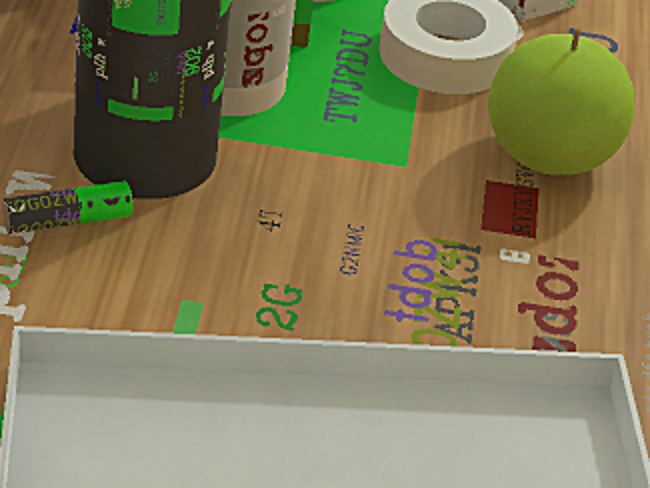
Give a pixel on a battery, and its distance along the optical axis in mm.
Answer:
[67,207], 756 mm

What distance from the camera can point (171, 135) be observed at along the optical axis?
0.77m

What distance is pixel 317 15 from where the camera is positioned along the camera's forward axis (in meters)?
0.90

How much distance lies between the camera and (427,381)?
2.349 ft

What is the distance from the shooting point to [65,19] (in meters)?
0.88

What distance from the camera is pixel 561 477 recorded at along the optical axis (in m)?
0.69

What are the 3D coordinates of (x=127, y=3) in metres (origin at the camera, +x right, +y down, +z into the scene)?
(-0.074, -0.091, 0.724)

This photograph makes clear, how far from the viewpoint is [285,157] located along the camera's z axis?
815 mm

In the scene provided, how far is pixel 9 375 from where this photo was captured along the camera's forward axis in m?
0.67

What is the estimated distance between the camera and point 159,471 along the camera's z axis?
66.7 centimetres
